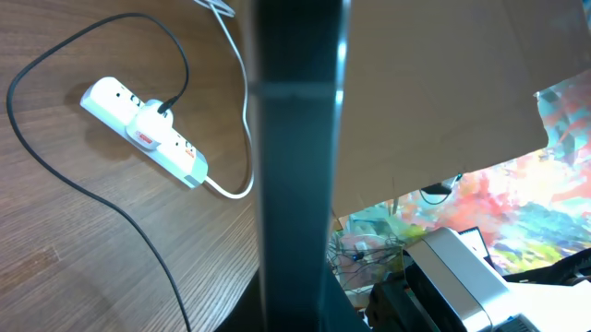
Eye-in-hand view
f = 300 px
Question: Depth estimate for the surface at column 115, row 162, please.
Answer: 15.7 inches

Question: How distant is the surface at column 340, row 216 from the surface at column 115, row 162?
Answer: 30.7 inches

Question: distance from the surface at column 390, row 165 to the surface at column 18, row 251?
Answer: 33.9 inches

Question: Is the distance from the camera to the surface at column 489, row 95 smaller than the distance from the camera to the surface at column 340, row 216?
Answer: yes

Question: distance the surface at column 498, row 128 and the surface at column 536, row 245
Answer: 85.6 inches

